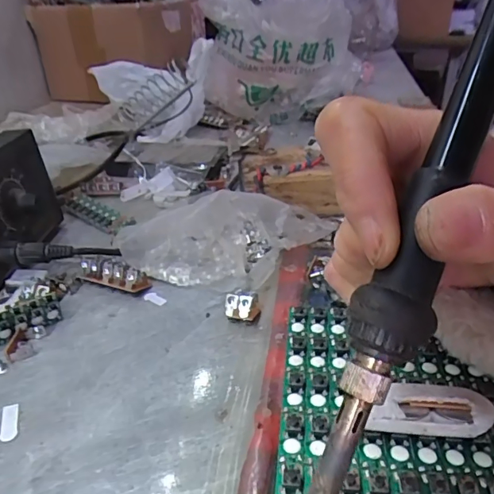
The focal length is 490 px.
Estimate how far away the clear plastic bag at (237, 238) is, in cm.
35.4
